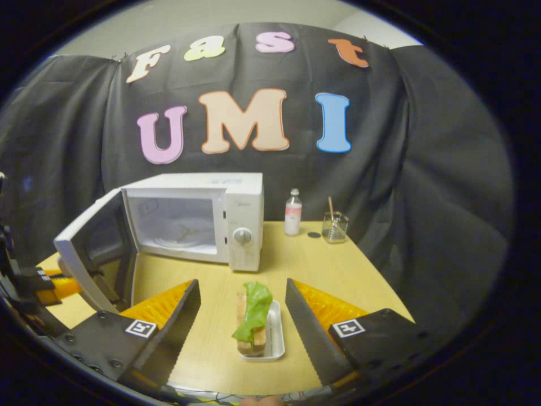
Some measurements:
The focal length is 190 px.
**What's the distance to pixel (121,146) from the camera position (metres)? Tell me briefly.**
The depth of pixel (121,146) is 0.678 metres.

**How far are pixel (288,323) and pixel (177,156) from each other (metres)? Tell me briefly.**
From pixel (288,323) to pixel (177,156) it is 0.811 metres.

**Am I right that pixel (274,260) is closer to the camera than pixel (188,115), or not? Answer yes or no.**
yes

**Give me the range from the camera to pixel (177,156). Measure in metres. Tell me briefly.**
The camera sees pixel (177,156) at a depth of 0.710 metres.

**the depth at pixel (370,122) (metres)? Tell me briefly.**
Pixel (370,122) lies at roughly 0.656 metres from the camera.

